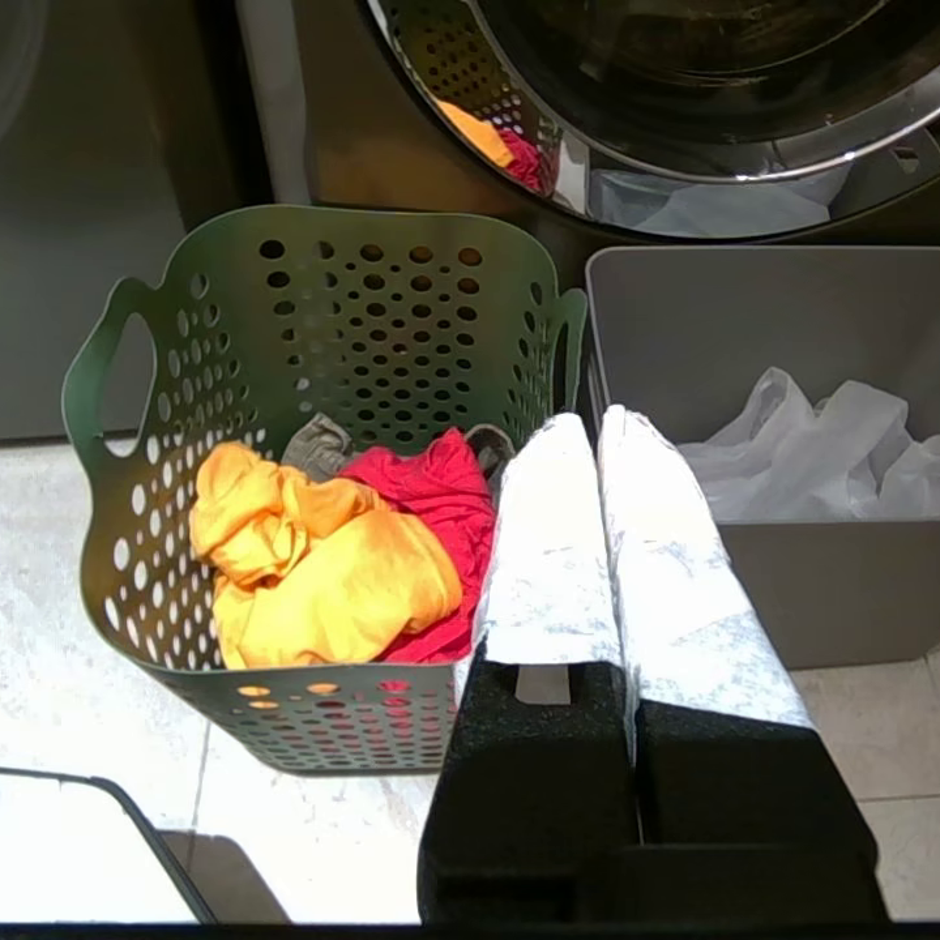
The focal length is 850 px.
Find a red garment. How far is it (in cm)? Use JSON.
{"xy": [431, 485], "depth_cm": 70.6}
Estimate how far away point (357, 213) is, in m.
0.642
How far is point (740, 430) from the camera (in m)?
0.794
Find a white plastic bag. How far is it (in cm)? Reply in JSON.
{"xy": [802, 465], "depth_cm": 68.5}
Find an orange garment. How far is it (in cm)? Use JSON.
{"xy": [338, 576], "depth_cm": 62.0}
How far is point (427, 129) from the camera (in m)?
0.592
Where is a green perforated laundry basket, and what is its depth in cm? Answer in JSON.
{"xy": [379, 317], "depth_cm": 72.7}
